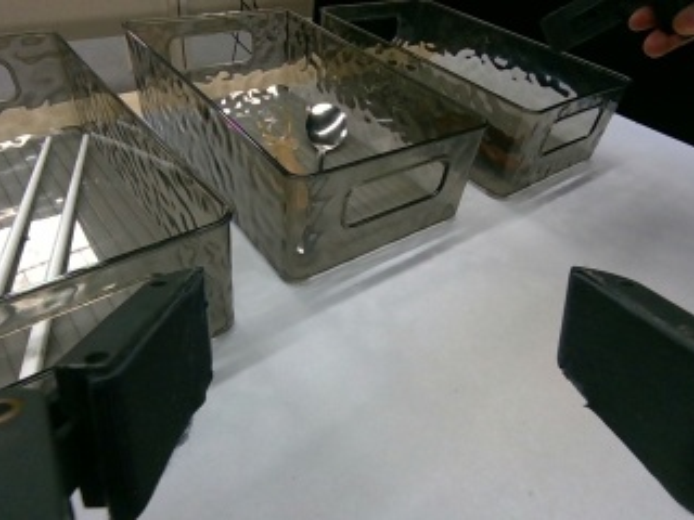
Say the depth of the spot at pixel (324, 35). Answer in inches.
The distance between the lens and the spot at pixel (324, 35) is 16.4 in.

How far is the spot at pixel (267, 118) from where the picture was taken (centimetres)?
The camera sees the spot at pixel (267, 118) at a depth of 43.8 cm.

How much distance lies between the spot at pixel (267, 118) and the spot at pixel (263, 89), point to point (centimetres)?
Measured in 3D, the distance from the spot at pixel (267, 118) to the spot at pixel (263, 89) is 6.0 cm.

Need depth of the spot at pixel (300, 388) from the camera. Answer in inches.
From where the picture was taken, the spot at pixel (300, 388) is about 9.1 in away.

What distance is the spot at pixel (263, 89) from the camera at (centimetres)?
The range from the camera to the spot at pixel (263, 89) is 47.9 cm.

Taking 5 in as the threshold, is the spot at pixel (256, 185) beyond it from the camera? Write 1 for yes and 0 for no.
1

